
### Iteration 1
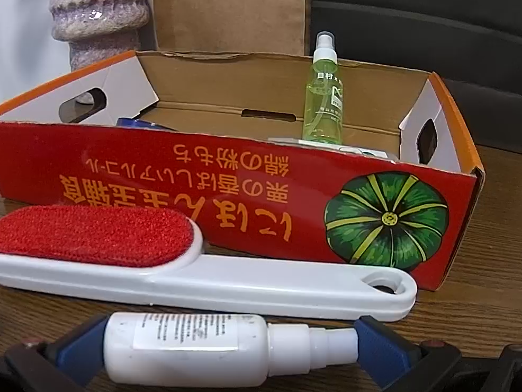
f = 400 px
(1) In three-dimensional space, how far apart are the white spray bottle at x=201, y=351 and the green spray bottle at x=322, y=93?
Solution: around 25.3 cm

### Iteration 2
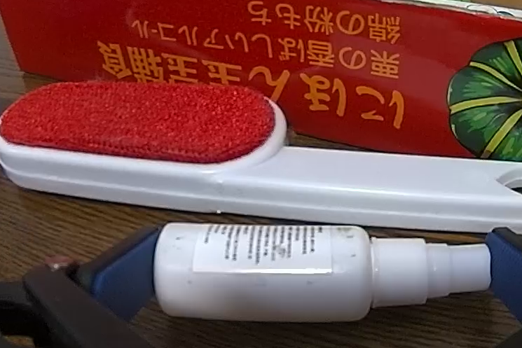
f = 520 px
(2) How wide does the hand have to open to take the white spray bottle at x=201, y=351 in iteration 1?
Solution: around 2.5 cm
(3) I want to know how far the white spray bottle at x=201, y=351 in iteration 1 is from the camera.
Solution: around 12.2 cm
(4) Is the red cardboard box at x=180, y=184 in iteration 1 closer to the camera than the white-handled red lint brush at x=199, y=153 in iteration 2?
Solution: no
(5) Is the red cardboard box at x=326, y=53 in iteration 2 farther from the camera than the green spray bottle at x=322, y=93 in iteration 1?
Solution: no
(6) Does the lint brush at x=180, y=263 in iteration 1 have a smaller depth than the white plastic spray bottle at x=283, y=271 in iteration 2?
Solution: no
